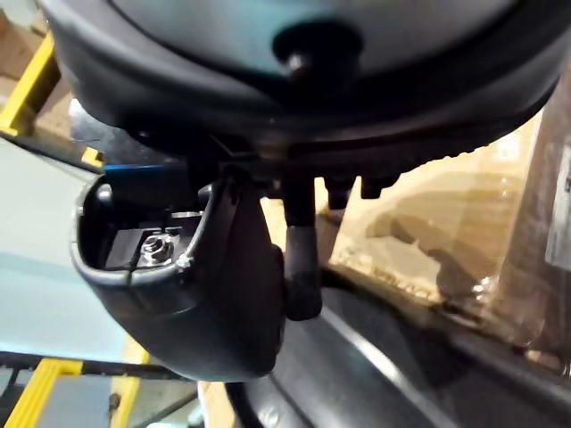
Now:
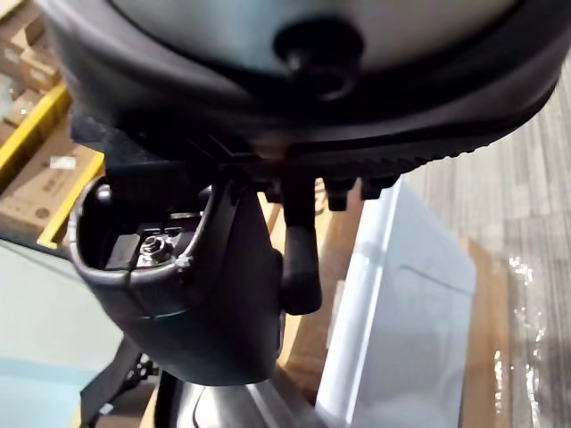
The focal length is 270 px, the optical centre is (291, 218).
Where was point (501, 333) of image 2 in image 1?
out of view
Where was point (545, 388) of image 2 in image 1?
out of view
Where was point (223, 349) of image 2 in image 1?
on the gripper
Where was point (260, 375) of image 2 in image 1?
on the gripper
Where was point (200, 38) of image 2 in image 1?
on the gripper
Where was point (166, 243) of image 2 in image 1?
on the gripper
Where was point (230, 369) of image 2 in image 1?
on the gripper
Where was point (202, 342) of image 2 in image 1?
on the gripper
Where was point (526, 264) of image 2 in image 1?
out of view
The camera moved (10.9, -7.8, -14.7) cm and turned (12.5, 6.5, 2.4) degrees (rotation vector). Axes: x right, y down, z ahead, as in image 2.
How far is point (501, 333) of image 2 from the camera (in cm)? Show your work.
In image 1: out of view, so can't triangulate
Depth ≈ 59.6 cm
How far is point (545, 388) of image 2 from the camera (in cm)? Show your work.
In image 1: out of view, so can't triangulate
Depth ≈ 52.9 cm
